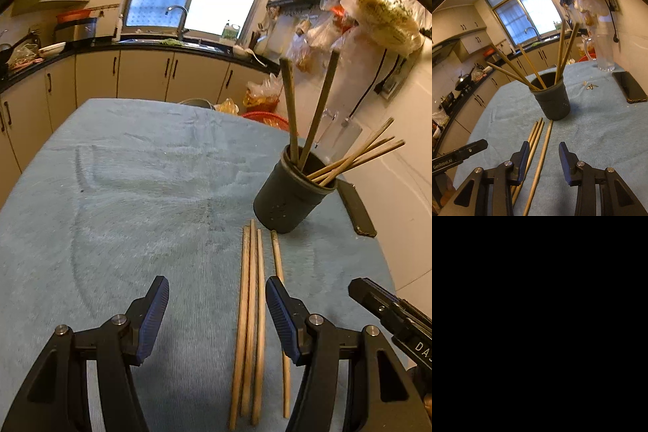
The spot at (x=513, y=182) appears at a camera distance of 0.06 m.
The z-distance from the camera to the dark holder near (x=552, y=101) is 0.22 m.
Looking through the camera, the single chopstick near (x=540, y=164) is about 0.19 m away.
